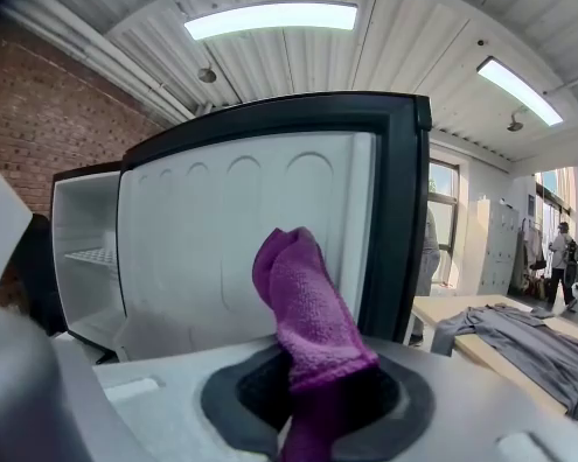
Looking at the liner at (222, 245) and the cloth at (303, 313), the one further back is the liner.
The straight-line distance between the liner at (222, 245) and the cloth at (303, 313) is 9.9 cm.
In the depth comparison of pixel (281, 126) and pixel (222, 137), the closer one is pixel (281, 126).
